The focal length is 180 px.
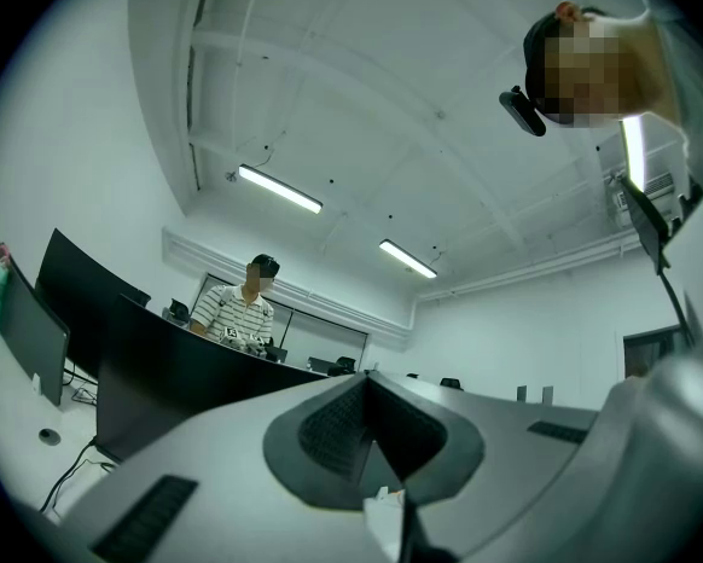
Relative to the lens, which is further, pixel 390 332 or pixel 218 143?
pixel 390 332

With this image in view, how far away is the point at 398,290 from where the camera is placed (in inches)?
169.98

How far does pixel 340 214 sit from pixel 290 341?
101.82 inches

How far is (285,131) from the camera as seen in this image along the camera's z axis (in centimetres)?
198.6

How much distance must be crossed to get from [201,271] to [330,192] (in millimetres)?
2803

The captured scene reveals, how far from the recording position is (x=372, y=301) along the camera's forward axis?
395.8 cm

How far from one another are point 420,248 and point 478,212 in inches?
50.64

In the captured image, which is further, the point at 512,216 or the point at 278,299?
the point at 278,299

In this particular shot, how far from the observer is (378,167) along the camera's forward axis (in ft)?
7.26

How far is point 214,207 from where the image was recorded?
120.41 inches

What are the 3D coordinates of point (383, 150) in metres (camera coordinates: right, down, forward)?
(0.383, -1.658, 1.988)

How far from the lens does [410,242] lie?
3.31m

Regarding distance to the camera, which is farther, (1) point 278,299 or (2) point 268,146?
(1) point 278,299

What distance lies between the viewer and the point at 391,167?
2.16 meters

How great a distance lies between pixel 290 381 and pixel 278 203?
3.51 metres

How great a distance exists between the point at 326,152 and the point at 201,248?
2.65 metres

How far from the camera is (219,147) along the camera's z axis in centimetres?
206.6

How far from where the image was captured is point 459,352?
3.08m

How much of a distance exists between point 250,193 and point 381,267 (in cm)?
315.6

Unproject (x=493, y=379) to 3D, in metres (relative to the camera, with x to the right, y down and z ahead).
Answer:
(2.358, 1.668, 2.332)

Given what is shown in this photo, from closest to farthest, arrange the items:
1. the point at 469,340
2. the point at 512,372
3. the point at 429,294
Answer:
the point at 512,372 → the point at 469,340 → the point at 429,294

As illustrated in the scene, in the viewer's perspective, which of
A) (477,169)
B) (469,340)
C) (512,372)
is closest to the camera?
(477,169)

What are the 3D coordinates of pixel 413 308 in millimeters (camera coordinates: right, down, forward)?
(1482, 654, 4174)
